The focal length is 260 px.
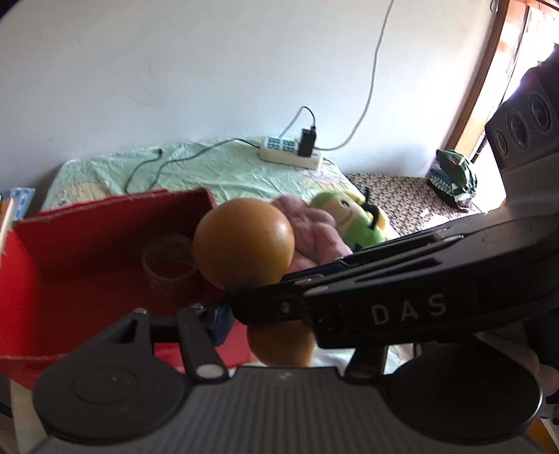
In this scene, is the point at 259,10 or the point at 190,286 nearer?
the point at 190,286

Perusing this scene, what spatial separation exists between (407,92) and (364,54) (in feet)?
0.852

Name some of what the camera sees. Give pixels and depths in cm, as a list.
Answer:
- woven cup (169, 269): 35.7 cm

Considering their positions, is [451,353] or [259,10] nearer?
[451,353]

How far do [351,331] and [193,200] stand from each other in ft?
0.987

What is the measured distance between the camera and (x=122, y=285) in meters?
0.326

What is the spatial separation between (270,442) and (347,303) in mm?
42

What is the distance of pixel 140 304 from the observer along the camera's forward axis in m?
0.318

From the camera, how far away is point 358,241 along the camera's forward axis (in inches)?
14.28

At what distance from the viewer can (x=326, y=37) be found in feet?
1.949

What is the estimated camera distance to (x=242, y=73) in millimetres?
597

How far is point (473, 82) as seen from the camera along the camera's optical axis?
863mm

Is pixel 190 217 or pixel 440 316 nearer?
pixel 440 316

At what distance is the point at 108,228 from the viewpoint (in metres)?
0.285

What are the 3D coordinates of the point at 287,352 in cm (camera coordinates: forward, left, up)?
(11.7, 0.0, -5.7)

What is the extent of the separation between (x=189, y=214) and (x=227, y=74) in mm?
470

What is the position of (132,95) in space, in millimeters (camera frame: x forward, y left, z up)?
(507, 394, 354)

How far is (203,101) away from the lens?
612 millimetres
